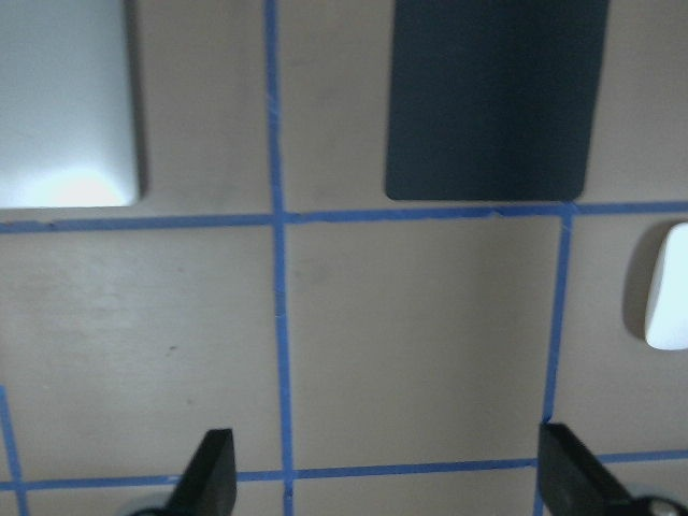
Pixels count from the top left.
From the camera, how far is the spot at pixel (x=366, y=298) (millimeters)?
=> 422
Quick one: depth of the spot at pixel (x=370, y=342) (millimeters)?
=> 433
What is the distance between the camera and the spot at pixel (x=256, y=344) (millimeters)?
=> 429
